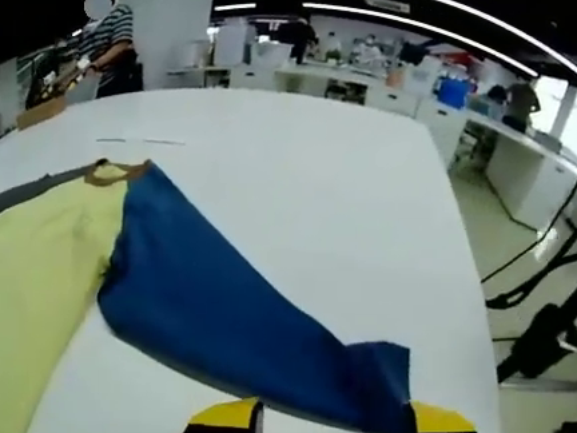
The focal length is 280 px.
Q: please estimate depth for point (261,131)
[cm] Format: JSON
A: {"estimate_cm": 53.9}
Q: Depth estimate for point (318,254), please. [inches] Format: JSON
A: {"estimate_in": 9.8}
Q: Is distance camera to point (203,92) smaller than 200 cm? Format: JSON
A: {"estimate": true}
